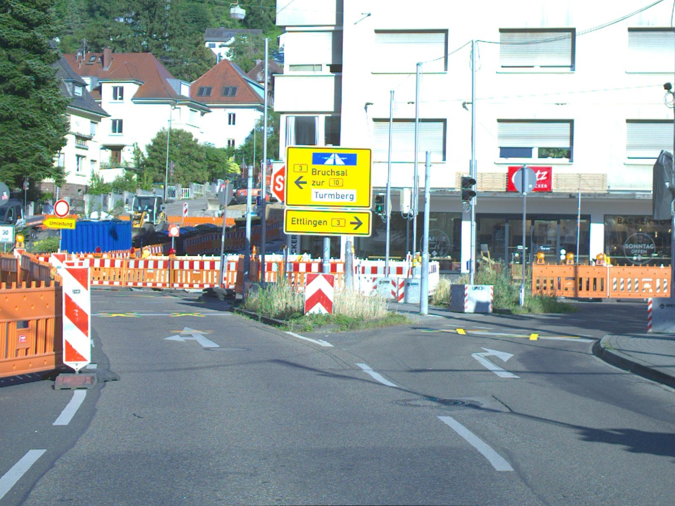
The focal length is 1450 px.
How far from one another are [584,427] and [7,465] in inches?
198

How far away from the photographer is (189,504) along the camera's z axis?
27.9 feet

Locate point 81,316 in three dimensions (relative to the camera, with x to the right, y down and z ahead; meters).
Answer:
(-2.76, 0.67, 15.60)

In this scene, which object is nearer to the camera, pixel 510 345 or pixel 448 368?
pixel 448 368

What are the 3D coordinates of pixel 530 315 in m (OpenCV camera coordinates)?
(4.18, 1.34, 31.20)

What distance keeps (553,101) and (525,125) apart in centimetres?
119

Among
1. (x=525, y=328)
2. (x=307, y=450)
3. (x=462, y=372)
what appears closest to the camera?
(x=307, y=450)

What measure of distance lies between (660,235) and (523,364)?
28851mm

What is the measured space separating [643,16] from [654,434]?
3682 cm

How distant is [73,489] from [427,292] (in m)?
27.5

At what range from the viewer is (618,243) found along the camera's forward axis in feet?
155

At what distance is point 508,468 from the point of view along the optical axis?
1000cm

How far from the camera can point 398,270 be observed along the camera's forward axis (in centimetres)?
4435

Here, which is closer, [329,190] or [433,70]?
[329,190]

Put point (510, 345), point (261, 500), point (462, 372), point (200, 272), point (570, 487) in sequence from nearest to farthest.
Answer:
point (261, 500) → point (570, 487) → point (462, 372) → point (510, 345) → point (200, 272)

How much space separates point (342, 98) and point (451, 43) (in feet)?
13.8

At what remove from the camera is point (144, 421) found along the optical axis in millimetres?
12591

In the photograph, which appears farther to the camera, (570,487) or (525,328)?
(525,328)

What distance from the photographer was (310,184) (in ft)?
92.7

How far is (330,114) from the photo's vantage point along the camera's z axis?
164 feet

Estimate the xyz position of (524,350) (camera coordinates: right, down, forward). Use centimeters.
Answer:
(279, 145, 2159)

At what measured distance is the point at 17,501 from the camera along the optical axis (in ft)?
28.0

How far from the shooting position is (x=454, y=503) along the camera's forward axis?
8.73 metres
